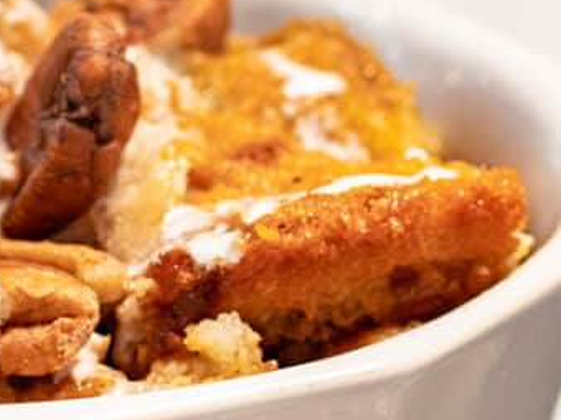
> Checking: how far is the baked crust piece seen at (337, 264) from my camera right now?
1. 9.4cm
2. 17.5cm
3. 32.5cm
3
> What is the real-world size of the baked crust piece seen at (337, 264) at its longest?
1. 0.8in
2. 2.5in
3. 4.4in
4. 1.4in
4
